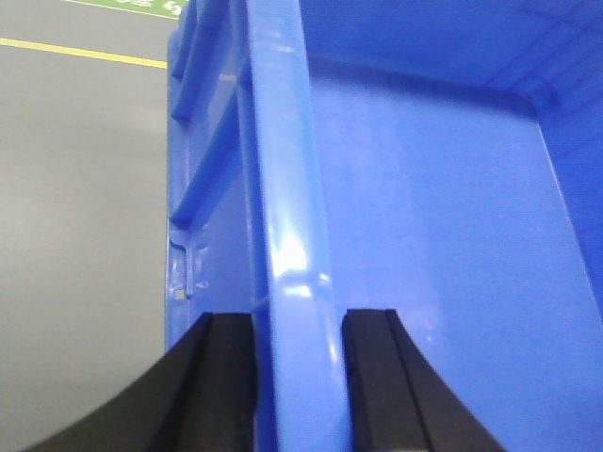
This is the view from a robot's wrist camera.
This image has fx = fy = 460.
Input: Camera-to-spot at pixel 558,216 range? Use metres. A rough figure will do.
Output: approx. 0.38 metres
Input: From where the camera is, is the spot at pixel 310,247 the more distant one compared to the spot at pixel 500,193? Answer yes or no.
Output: no
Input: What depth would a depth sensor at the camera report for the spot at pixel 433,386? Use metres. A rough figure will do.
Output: approx. 0.08 metres
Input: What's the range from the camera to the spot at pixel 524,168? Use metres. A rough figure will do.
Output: approx. 0.38 metres
